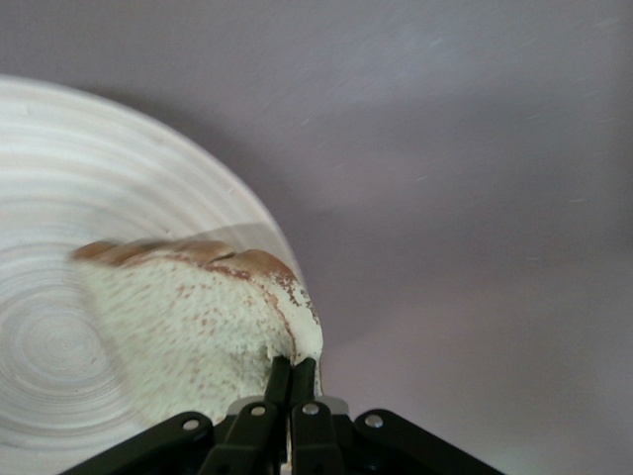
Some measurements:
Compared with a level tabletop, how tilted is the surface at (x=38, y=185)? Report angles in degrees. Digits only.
16
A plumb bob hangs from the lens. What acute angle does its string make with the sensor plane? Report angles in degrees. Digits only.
70
